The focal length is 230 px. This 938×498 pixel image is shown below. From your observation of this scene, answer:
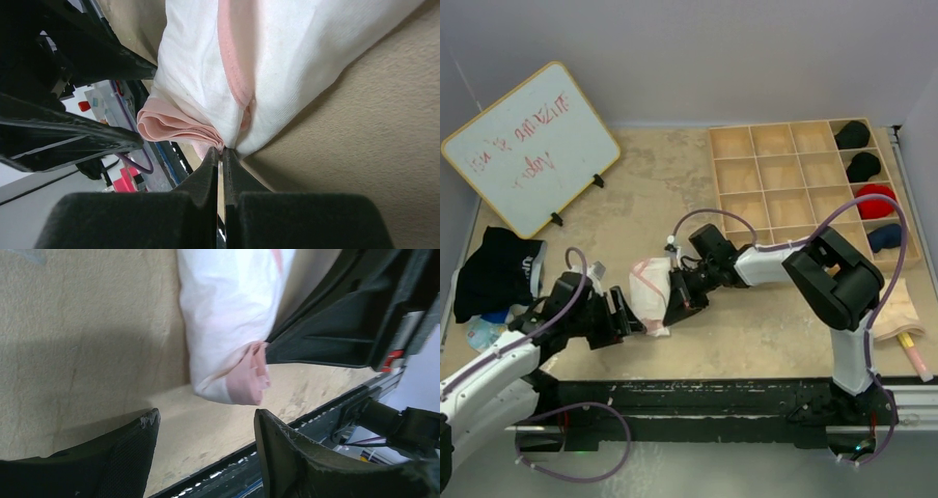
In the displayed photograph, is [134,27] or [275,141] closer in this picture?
[275,141]

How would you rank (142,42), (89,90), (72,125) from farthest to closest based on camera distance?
(89,90) > (142,42) > (72,125)

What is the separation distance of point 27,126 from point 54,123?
0.013m

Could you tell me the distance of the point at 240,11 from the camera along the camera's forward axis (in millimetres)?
82

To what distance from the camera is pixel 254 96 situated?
3.83 inches

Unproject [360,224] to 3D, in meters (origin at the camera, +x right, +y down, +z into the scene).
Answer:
(0.020, 0.014, 0.031)

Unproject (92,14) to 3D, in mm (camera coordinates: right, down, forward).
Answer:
(-193, -168, 348)

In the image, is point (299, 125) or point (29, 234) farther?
point (29, 234)

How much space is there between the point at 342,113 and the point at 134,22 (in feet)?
0.703

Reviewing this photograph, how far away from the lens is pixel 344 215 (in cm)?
3.2

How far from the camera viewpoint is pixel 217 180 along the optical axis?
8.9cm

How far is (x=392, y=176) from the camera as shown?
0.070 meters

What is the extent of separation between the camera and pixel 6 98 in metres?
0.125

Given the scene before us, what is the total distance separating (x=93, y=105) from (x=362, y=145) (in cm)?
85.2

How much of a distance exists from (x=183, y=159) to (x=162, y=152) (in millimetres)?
73

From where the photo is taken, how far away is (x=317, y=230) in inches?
1.21

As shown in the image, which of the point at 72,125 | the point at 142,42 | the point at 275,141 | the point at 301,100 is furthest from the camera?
the point at 142,42

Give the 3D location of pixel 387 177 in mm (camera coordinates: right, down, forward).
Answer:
(54, 17, 72)

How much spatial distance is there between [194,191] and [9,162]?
0.473ft

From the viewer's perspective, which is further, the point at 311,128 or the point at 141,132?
the point at 141,132

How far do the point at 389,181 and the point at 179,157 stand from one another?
22.9 centimetres

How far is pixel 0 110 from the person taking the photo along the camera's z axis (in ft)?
0.397

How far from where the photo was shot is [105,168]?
2.495 metres
